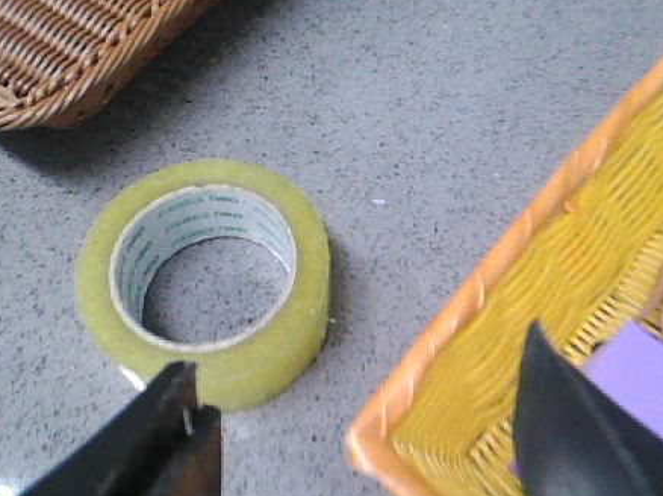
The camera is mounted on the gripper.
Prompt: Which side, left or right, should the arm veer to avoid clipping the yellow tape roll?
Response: right

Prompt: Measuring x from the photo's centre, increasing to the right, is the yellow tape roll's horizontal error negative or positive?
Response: negative

